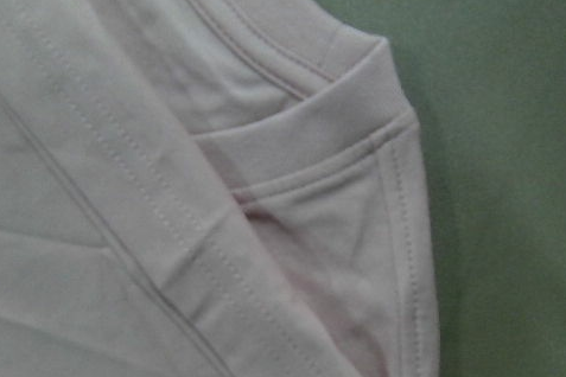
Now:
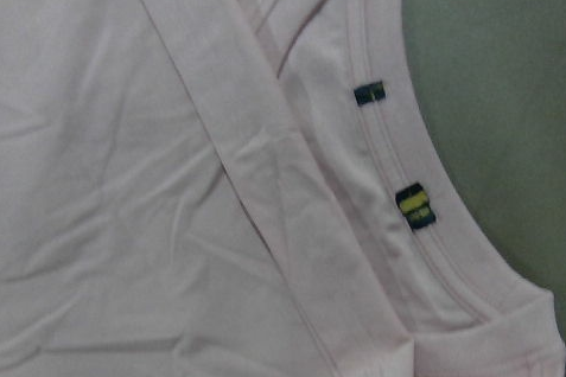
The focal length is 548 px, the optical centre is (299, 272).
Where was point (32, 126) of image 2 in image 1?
out of view
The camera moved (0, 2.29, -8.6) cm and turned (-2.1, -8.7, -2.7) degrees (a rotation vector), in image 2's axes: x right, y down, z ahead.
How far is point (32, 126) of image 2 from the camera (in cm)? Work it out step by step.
Match in image 1: out of view, so can't triangulate
Depth by eye ~ 25.6 cm
